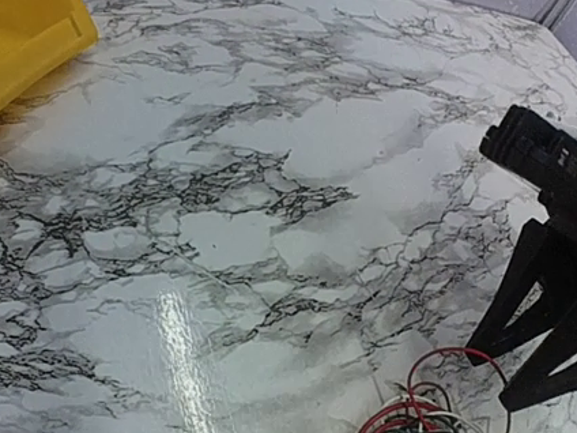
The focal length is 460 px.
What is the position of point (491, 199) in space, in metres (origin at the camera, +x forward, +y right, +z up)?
(0.364, 0.172, 0.016)

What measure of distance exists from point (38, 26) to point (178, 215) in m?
0.209

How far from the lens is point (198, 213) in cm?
28.0

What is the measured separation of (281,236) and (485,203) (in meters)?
0.185

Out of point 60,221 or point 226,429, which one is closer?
point 226,429

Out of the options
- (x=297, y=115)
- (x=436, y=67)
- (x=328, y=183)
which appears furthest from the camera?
(x=436, y=67)

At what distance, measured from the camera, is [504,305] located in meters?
0.215

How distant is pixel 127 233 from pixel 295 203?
4.38 inches

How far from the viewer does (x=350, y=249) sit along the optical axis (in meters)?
0.295

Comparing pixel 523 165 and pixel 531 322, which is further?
pixel 531 322

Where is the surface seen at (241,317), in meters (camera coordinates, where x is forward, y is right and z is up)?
(0.250, -0.026, -0.056)

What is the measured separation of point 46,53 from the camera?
0.279 m

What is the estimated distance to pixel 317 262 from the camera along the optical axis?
0.283 meters

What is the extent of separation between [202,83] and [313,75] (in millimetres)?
101

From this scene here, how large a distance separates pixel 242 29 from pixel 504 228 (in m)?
0.291

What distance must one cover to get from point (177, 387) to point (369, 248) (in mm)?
152

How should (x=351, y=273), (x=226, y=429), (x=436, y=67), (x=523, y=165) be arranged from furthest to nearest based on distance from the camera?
1. (x=436, y=67)
2. (x=351, y=273)
3. (x=226, y=429)
4. (x=523, y=165)

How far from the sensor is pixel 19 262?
23.0 centimetres

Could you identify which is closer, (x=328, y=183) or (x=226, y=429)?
(x=226, y=429)

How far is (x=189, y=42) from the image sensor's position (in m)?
0.376

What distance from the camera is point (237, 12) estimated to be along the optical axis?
42.1cm

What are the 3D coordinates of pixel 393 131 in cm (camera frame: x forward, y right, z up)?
(37.6, 8.9, 7.2)

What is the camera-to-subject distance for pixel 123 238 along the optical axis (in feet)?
0.844
